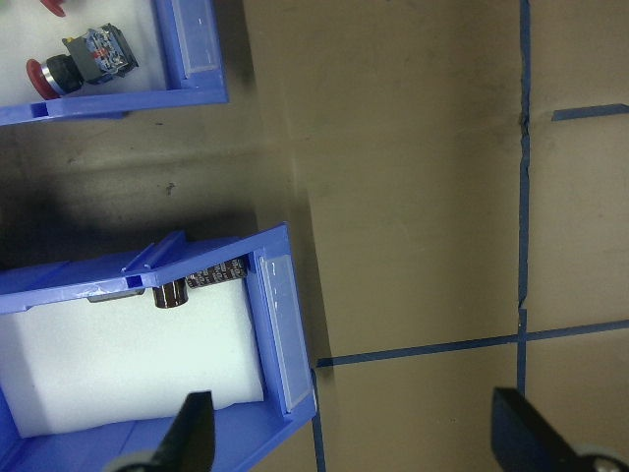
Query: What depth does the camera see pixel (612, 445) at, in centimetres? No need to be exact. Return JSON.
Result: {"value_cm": 55}
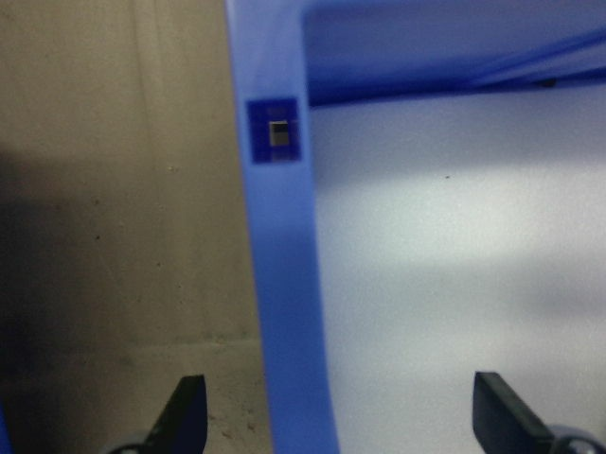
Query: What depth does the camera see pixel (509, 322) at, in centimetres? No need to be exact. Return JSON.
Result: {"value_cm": 21}
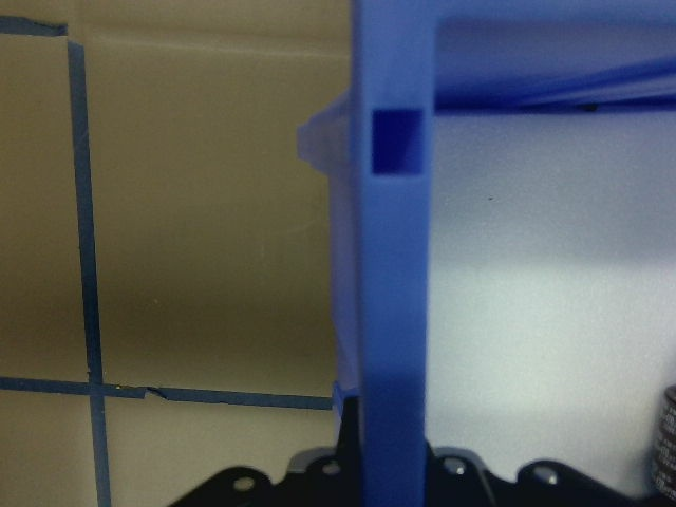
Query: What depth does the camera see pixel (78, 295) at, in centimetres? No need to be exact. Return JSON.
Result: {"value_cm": 33}
